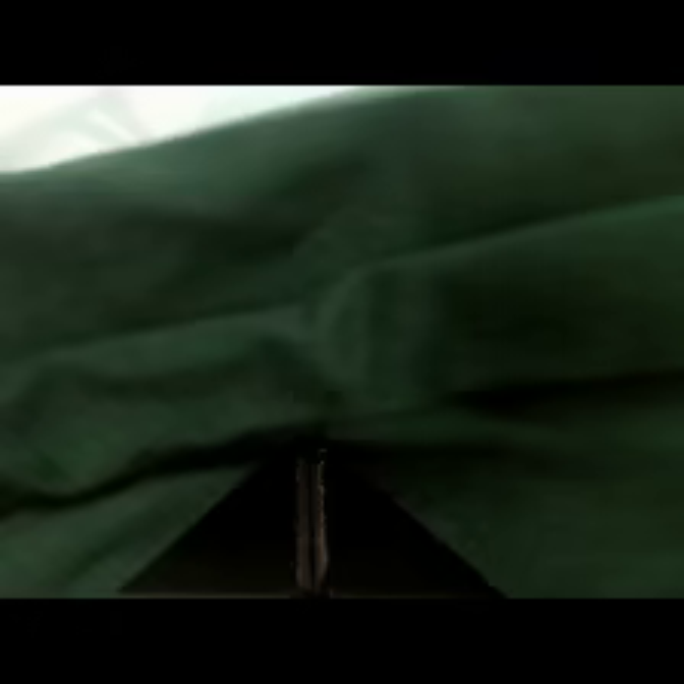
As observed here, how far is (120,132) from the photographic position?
0.595ft

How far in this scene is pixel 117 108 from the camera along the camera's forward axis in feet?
0.592

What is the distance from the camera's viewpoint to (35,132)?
172 millimetres

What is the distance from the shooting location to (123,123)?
0.595 ft

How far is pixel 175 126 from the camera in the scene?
0.189m
